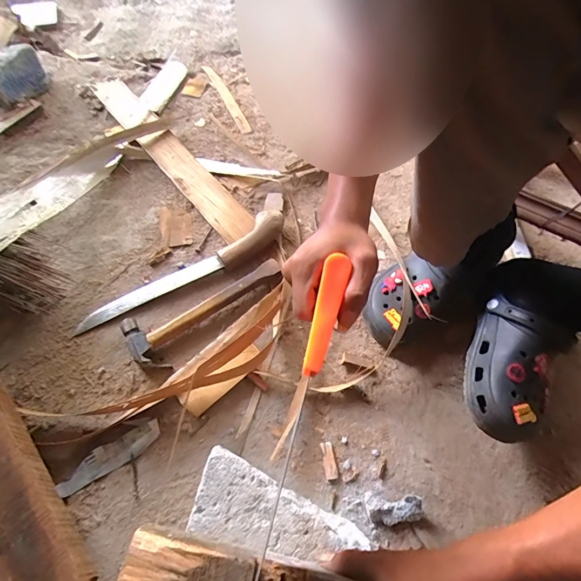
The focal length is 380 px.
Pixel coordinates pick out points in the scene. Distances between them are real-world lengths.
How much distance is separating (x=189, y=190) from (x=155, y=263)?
0.17 metres

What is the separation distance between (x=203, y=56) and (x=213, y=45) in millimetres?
66

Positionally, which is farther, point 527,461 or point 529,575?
point 527,461

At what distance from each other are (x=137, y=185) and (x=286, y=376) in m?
0.47

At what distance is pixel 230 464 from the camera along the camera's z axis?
1.315 feet

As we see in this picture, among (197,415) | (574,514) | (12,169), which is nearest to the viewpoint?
(574,514)

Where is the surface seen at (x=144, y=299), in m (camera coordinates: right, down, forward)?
(-0.223, 0.014, 0.575)

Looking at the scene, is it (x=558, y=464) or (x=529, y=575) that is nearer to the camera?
(x=529, y=575)

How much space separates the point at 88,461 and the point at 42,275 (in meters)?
0.29

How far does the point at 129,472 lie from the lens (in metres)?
0.46

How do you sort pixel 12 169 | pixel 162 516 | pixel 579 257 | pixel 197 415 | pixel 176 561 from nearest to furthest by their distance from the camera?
pixel 176 561
pixel 162 516
pixel 197 415
pixel 579 257
pixel 12 169

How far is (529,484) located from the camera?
0.45 m

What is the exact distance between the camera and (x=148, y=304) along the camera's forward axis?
0.57 metres

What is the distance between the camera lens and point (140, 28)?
3.625 ft

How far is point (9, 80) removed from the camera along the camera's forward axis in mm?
771

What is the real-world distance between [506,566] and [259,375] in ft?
1.07

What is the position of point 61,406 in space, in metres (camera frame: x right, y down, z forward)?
(-0.302, 0.153, 0.494)

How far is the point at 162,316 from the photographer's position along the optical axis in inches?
22.22

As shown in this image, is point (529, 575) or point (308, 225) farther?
point (308, 225)

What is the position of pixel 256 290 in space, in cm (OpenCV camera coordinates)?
(-5.2, 0.0, 57.9)

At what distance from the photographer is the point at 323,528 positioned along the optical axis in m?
0.37

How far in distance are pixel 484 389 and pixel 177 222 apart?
0.53 metres

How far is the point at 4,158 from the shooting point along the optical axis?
72.3 centimetres
